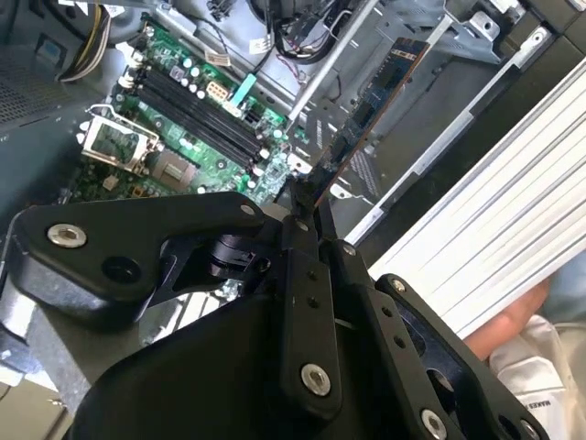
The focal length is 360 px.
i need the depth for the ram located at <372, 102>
approximately 13.9 cm
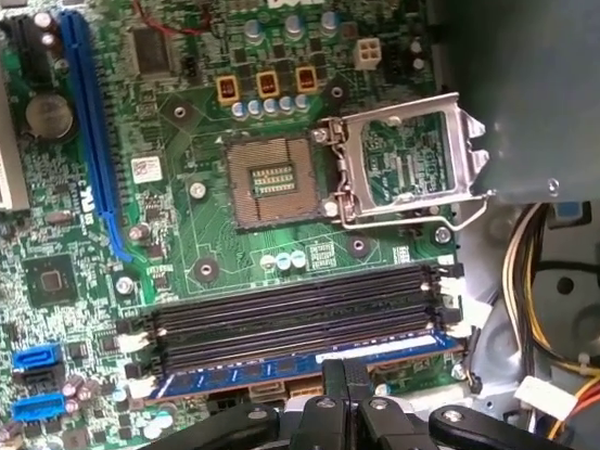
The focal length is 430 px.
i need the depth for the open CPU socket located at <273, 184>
approximately 20.8 cm
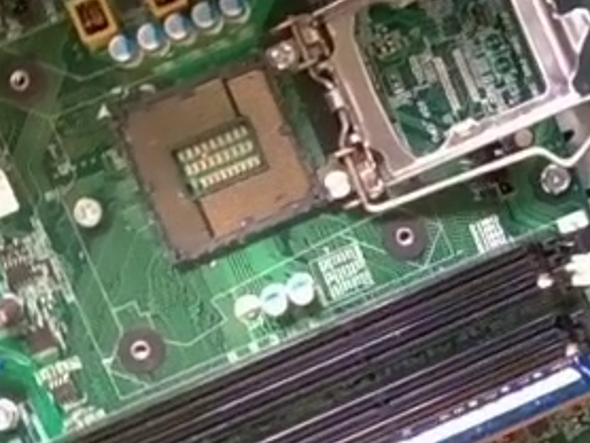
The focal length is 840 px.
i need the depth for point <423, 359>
approximately 21.9 cm
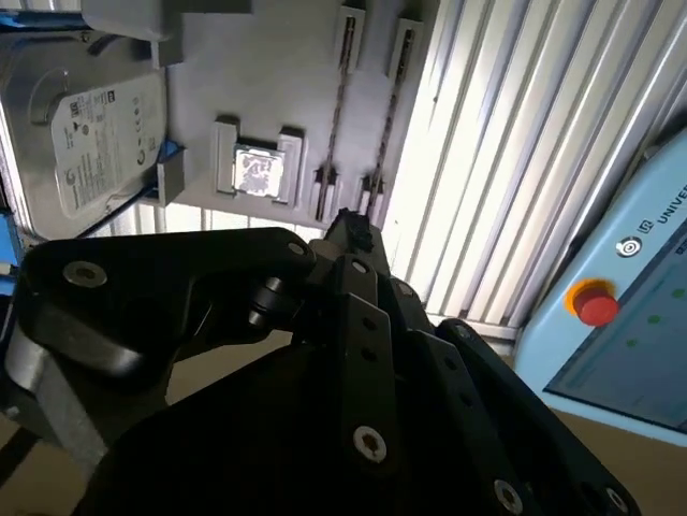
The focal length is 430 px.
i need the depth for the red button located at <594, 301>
approximately 31.6 cm
